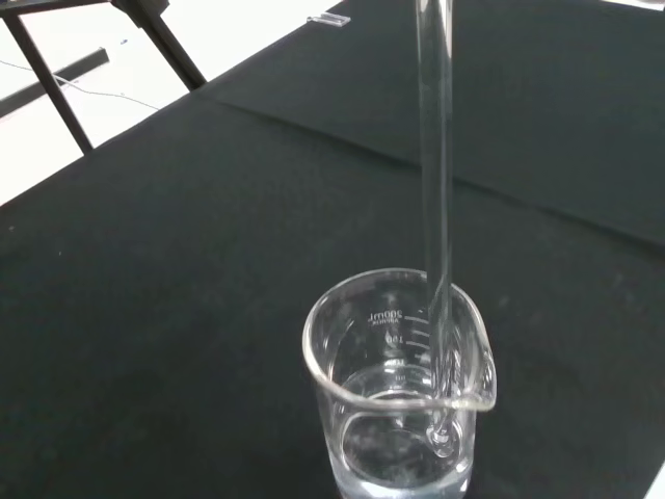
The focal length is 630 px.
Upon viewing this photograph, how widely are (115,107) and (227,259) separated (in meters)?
1.665

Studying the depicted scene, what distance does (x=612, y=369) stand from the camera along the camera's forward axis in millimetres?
324

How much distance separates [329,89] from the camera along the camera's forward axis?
0.563m

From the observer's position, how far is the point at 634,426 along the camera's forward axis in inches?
11.82

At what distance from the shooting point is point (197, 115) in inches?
21.78

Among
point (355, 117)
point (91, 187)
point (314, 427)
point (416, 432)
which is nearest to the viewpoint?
point (416, 432)

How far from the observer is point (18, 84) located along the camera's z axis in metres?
2.011

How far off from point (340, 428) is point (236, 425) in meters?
0.097

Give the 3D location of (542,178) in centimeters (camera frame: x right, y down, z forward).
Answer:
(14.4, -5.0, 44.2)

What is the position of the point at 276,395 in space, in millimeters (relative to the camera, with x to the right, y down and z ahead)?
(-31, 76, 332)

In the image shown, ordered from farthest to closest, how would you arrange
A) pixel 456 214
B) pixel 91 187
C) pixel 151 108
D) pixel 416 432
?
pixel 151 108 > pixel 91 187 > pixel 456 214 > pixel 416 432

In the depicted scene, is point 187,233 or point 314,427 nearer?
point 314,427

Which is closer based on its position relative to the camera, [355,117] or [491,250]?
[491,250]

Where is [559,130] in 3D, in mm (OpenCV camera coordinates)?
(169, -91, 482)

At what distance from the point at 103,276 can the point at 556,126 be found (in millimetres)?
345

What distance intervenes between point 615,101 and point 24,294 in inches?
17.83

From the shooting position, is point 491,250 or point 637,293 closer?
point 637,293

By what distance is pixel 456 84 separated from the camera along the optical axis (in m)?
0.548

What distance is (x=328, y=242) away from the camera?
41.5cm

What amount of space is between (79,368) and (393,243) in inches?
7.89

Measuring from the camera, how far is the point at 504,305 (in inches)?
14.25

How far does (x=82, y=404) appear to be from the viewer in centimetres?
34.1

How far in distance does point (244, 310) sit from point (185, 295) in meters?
0.042
